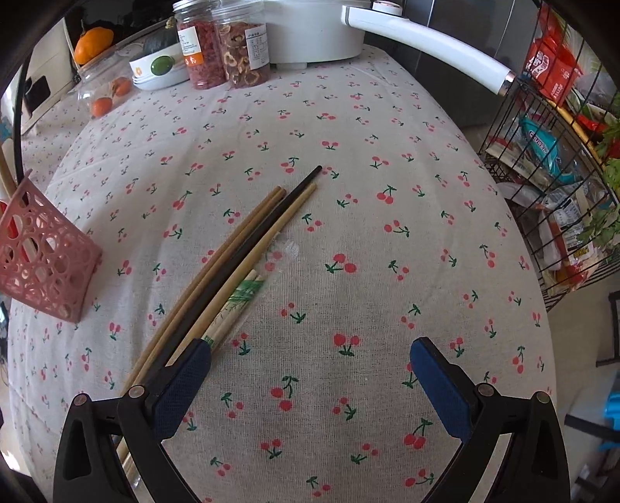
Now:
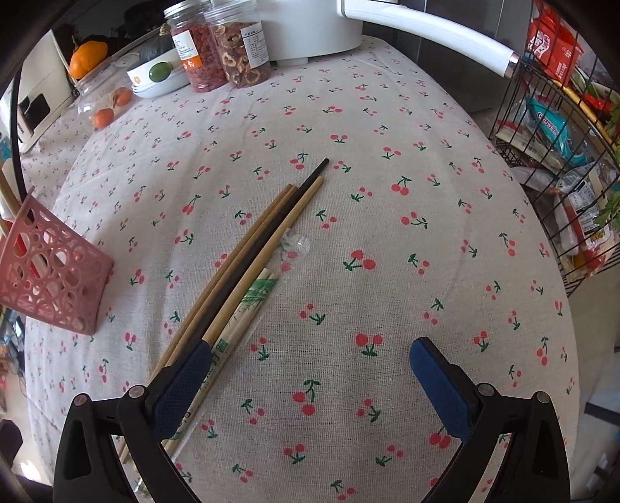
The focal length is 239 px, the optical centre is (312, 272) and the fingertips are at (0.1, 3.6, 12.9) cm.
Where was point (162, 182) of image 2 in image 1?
[155, 176]
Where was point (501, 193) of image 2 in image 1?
[485, 206]
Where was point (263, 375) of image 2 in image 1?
[243, 370]
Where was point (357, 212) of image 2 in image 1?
[341, 217]
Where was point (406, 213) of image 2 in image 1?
[389, 221]
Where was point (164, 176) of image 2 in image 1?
[157, 170]
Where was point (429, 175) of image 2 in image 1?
[415, 185]
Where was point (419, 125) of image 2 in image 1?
[410, 137]
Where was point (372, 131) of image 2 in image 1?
[363, 140]
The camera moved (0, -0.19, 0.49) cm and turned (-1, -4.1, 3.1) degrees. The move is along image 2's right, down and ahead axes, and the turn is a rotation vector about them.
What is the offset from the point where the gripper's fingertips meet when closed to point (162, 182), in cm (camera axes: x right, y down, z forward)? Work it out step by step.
Match in image 1: (155, 176)
Lens distortion: too large to triangulate
Depth by eye ≈ 16.8 cm
Right of the camera ≈ -13.0 cm
Down from the camera ≈ -7.8 cm
Offset = (right, down, depth) - fingertips = (-13.0, -7.8, 16.8) - (0.1, 3.6, 12.9) = (-13.1, -11.4, 3.9) cm
If I closed now, would that point be between the fingertips? no
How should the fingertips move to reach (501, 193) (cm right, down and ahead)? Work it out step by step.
Match in image 1: (485, 206)
Lens distortion: too large to triangulate
Depth by eye ≈ 13.8 cm
Right of the camera ≈ 15.1 cm
Down from the camera ≈ -6.3 cm
Offset = (right, down, depth) - fingertips = (15.1, -6.3, 13.8) - (0.1, 3.6, 12.9) = (15.0, -9.9, 0.9) cm
If I closed now, would that point be between the fingertips? no
